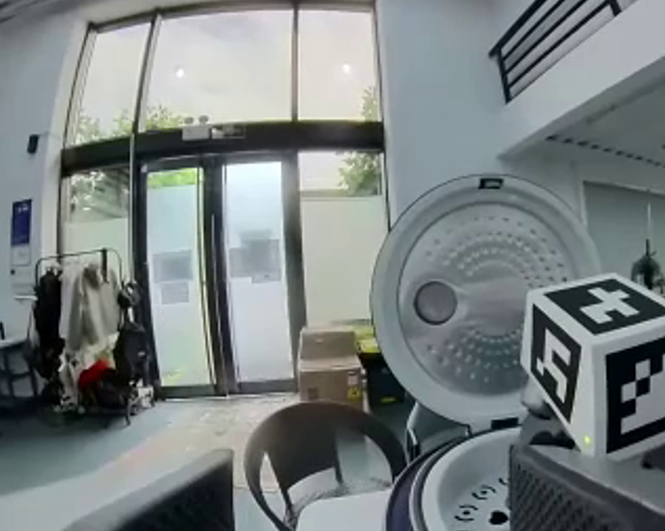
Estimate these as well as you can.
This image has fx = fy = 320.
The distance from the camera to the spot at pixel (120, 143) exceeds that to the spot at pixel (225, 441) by 3 ft.
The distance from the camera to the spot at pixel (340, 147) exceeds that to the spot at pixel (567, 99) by 4 ft.
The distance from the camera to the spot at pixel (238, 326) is 11 ft.
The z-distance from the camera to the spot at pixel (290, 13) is 11 ft.
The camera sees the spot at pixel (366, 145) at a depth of 11 ft.
